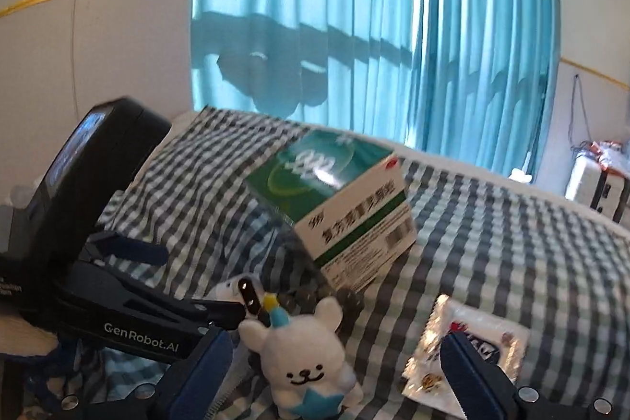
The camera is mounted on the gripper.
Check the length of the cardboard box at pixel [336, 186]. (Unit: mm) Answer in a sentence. My estimate is 108 mm.
